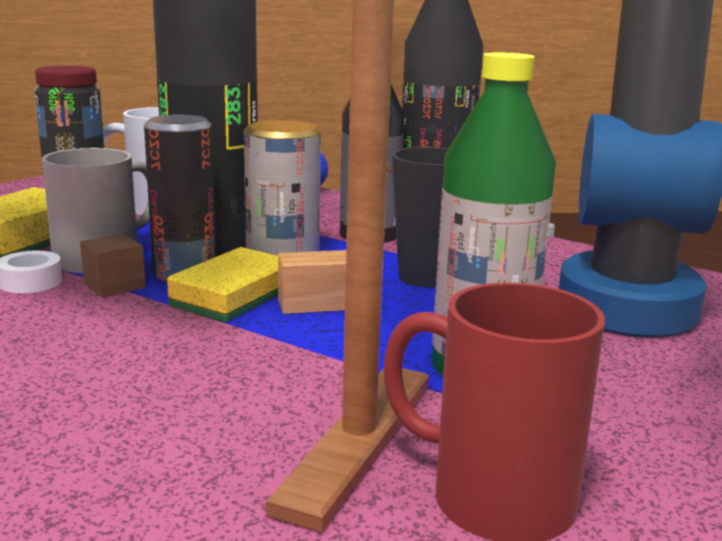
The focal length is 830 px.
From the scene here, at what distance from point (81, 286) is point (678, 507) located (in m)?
0.481

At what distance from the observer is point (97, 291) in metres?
0.661

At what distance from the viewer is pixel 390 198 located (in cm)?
79.7

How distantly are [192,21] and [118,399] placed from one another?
333 mm

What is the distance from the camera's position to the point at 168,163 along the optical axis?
64.6 cm

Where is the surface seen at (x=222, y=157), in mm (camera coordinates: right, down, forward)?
(-121, -99, 722)

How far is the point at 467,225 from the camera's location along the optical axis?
19.77 inches

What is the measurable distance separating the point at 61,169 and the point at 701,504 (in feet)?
1.739

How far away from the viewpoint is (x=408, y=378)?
0.518 m

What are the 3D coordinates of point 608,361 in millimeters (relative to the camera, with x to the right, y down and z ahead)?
(173, 63, 577)

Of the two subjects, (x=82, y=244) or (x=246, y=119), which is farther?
(x=246, y=119)

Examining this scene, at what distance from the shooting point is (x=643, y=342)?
0.608m

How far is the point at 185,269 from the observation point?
67.7cm

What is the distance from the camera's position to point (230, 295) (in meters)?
0.613

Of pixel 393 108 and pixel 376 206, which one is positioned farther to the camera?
pixel 393 108

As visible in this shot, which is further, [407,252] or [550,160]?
[407,252]

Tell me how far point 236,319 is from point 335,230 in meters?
0.244

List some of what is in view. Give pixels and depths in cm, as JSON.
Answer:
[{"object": "can", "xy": [180, 192], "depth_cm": 65.4}, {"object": "block", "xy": [113, 265], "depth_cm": 65.4}, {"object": "bottle", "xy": [495, 191], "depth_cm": 48.9}]
